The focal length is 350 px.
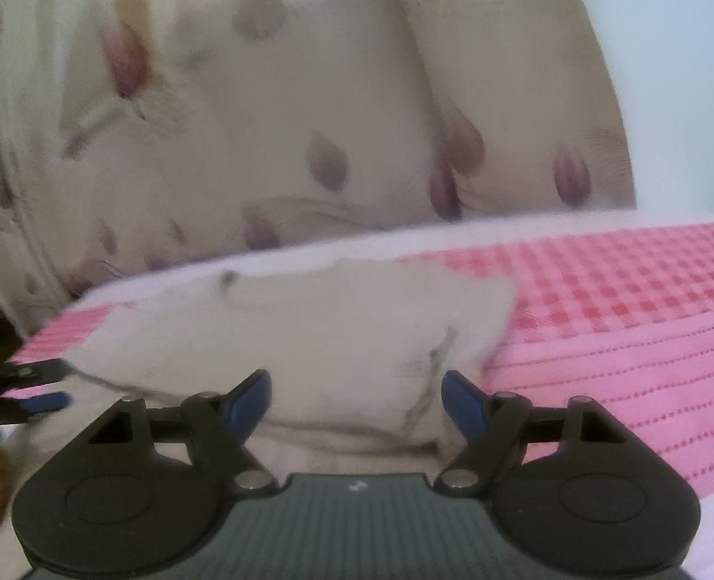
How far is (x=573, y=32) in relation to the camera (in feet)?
0.861

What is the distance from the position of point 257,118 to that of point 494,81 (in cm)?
30.1

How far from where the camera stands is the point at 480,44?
285 millimetres

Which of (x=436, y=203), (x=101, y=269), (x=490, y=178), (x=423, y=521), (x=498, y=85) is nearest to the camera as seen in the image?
(x=423, y=521)

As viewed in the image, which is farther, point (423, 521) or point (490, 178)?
point (490, 178)

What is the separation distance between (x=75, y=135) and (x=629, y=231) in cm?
90.2

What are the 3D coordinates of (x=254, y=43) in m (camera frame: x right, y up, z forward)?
(-0.133, 0.318, 0.363)

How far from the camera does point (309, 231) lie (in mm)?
496

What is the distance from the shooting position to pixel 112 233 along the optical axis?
23.31 inches

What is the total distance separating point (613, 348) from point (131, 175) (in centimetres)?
69.7

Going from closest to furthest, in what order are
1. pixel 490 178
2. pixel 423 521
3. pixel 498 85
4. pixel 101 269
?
pixel 423 521 < pixel 498 85 < pixel 490 178 < pixel 101 269

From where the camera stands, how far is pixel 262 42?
0.361m

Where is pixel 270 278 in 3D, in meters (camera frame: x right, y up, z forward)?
(-0.100, 0.014, 0.404)

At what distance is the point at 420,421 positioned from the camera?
0.554 ft

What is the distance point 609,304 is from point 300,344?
0.239m

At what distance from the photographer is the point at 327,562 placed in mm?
38

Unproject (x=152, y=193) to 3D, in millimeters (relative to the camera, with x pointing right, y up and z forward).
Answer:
(-353, 167, 524)

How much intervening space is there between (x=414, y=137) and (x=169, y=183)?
0.368 metres

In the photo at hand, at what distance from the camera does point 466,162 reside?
14.44 inches

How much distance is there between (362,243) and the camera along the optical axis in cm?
44.1

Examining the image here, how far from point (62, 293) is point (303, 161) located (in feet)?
2.271

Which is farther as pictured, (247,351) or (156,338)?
(156,338)

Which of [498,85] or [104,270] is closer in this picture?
[498,85]
